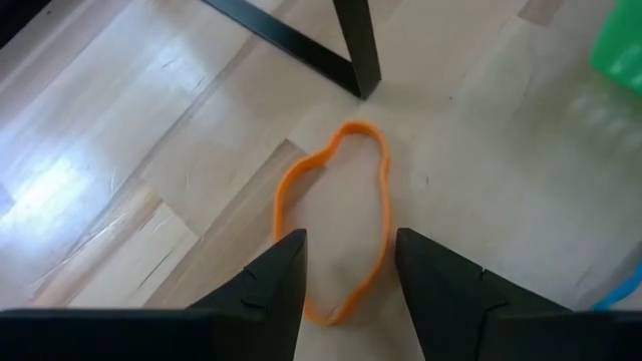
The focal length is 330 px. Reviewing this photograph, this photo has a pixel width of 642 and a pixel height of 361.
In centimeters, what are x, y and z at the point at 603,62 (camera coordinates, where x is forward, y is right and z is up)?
(10.0, 8.7, 3.8)

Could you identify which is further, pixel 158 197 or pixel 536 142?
pixel 158 197

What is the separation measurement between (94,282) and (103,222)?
0.97 inches

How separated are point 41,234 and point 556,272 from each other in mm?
202

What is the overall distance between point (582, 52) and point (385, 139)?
81 mm

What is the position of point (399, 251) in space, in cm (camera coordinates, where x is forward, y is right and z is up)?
(10.3, 2.4, -2.1)

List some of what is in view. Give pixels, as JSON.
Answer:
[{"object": "orange rubber band", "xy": [336, 226]}]

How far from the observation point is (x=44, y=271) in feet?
0.446

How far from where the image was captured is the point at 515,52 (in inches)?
4.97

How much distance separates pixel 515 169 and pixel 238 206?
4.03 inches

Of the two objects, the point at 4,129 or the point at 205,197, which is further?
the point at 4,129

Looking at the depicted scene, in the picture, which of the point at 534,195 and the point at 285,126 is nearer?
the point at 534,195

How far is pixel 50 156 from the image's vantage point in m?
0.155

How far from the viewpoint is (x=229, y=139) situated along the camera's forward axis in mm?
138

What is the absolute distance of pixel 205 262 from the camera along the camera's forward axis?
123mm

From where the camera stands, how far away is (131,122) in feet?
0.497

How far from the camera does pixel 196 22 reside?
16.4 cm

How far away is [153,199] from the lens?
0.448 feet
